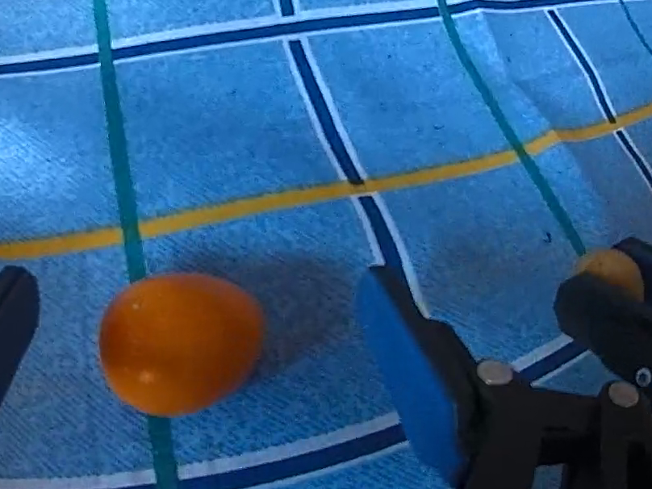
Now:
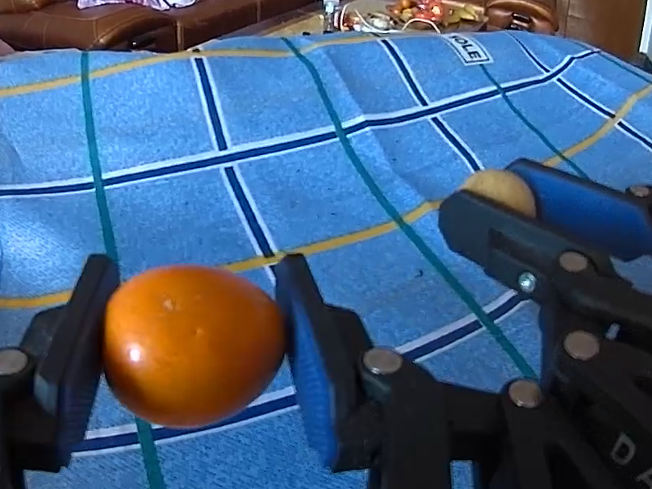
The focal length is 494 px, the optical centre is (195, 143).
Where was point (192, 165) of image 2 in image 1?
[243, 35]
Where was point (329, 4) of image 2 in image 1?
out of view
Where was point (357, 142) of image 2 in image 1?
[465, 27]
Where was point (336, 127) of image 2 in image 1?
[439, 1]
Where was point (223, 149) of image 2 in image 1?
[288, 14]
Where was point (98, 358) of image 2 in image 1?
on the gripper
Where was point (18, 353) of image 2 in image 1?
on the gripper
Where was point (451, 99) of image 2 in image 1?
out of view
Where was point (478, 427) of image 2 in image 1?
on the gripper
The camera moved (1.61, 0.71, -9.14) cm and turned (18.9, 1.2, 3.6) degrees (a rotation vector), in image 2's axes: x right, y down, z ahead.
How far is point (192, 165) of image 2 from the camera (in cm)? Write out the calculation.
Same point in image 1: (243, 35)
Lens distortion: small
With the camera's turn undone = (243, 35) rotated by (-18.9, -1.2, -3.6) degrees = (230, 197)
Disparity in x = 230 - 192 = 38 px
Pixels from centre = 230 - 195 = 35 px
Depth = (focal length * move right - pixels from centre * move ahead) / disparity = (494 * 1.61 - 35 * (-9.14)) / 38 = (795.34 - (-319.9)) / 38 = 1115.24 / 38 = 29.3 cm
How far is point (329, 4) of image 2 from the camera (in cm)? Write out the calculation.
Same point in image 1: out of view, so can't triangulate
Estimated depth: about 171.1 cm
